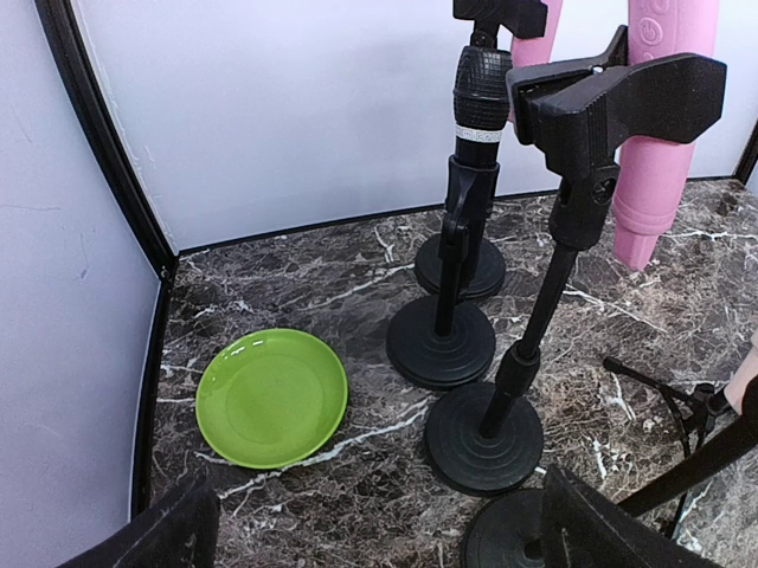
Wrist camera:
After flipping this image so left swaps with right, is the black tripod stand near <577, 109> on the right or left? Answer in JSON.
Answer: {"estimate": "left"}
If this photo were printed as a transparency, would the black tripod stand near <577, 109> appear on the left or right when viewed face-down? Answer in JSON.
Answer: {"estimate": "left"}
